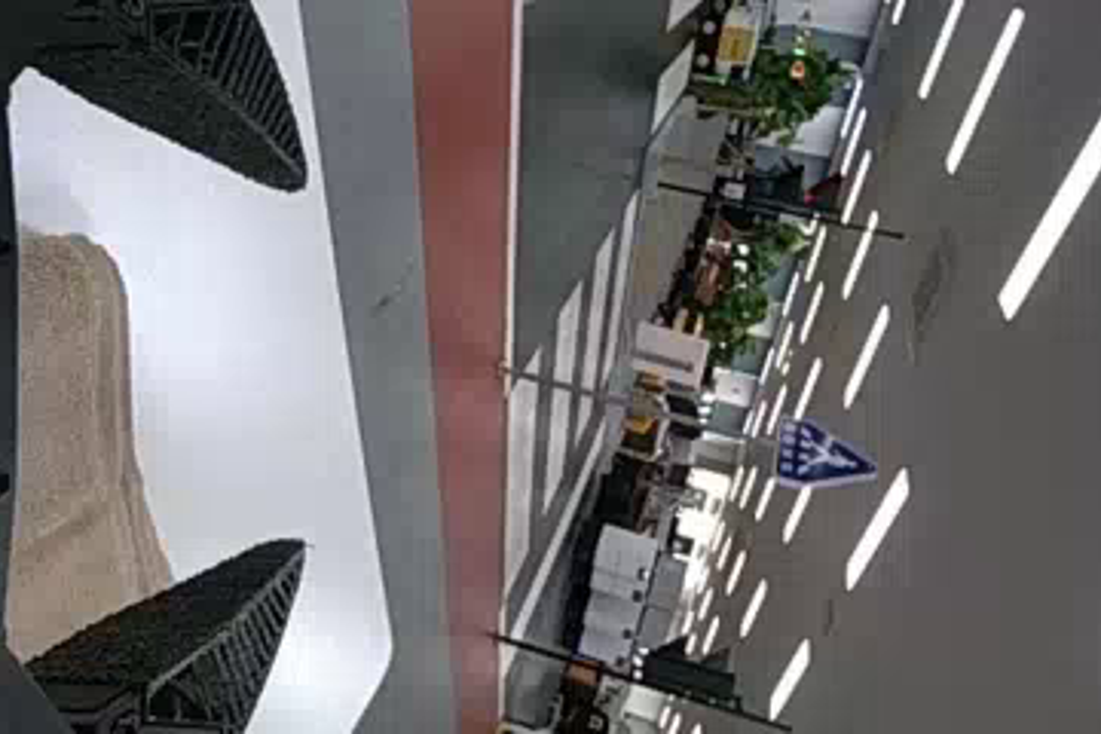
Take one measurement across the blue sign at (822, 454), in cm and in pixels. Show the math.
Physical size ≈ 45.3 cm
Opposite edges: (778, 451), (869, 459)
Size in pixels = √((869 - 778)² + (459 - 451)²) = 91 px
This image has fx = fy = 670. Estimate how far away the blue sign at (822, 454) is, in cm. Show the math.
Depth = focal length × physical size / size in pixels = 670 × 45.3 / 91 = 333.5 cm
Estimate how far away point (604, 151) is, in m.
4.897
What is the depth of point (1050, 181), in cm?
379.4
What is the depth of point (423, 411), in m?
2.908
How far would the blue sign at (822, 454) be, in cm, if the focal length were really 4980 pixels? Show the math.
Depth = focal length × physical size / size in pixels = 4980 × 45.3 / 91 = 2479.1 cm
